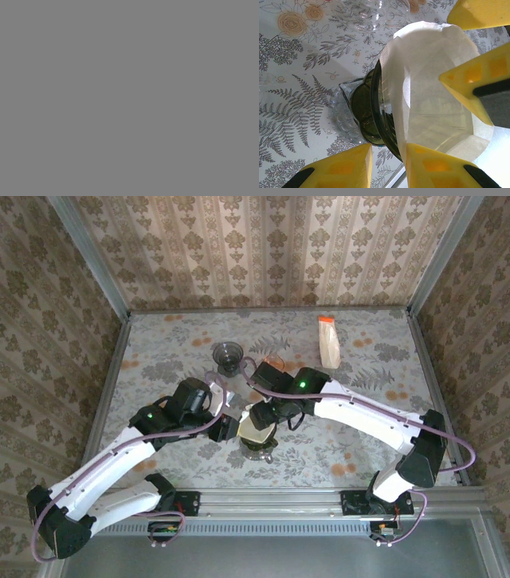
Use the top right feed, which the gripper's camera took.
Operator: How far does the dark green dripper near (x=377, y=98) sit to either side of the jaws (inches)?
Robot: left by 0.3 in
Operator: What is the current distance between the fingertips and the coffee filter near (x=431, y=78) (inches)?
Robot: about 3.0 in
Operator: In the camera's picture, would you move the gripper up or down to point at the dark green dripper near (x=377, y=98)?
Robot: up
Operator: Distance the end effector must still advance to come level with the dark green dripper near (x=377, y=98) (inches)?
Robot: about 0.7 in
